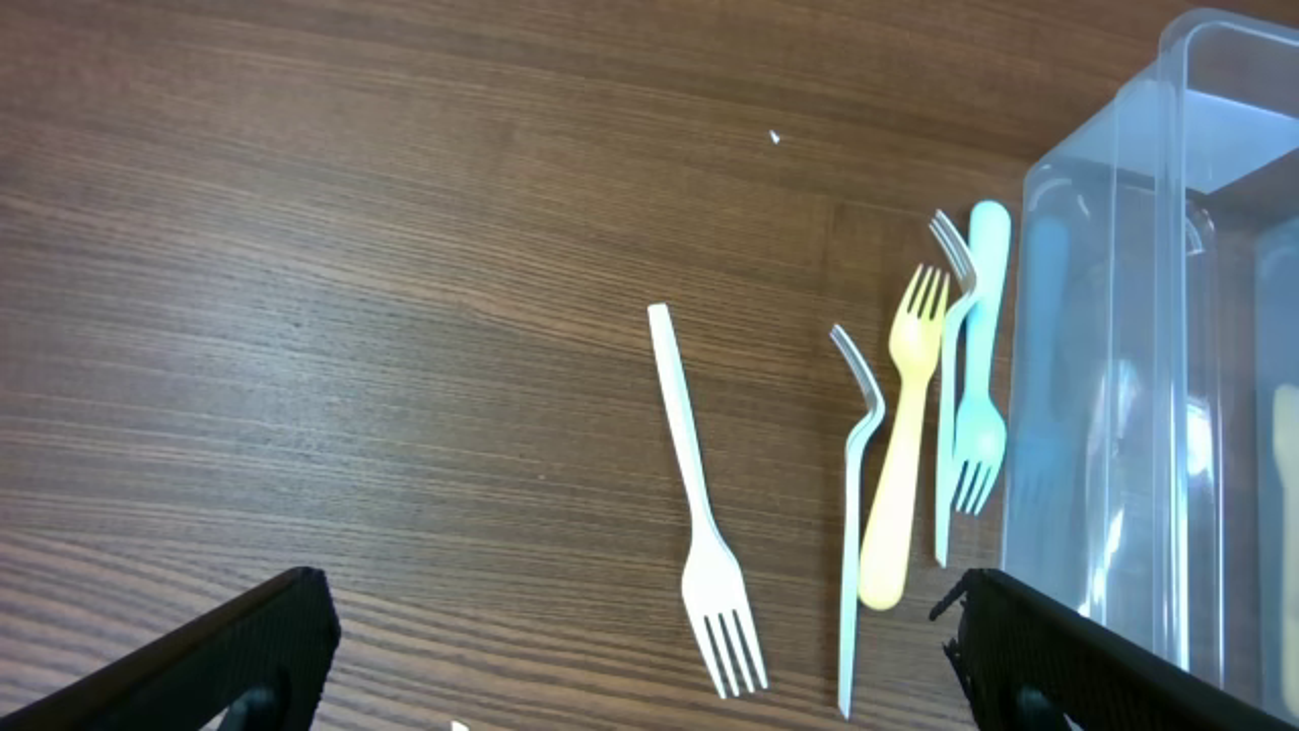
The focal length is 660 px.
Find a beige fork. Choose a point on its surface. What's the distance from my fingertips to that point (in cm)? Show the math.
Where the fingertips would meet: at (643, 600), depth ≈ 9.5 cm
Beige fork: at (922, 311), depth ≈ 32.1 cm
Forward = object depth − fingertip depth = 32.1 − 9.5 = 22.6 cm
Right of the fingertips ≈ 13.4 cm
Down from the fingertips ≈ -6.1 cm
Total distance = √(forward² + right² + down²) = √(22.6² + 13.4² + (-6.1)²) = 27.0 cm
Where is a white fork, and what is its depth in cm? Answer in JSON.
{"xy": [715, 595], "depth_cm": 27.8}
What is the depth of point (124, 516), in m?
0.258
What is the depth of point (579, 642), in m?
0.270
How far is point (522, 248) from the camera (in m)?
0.304
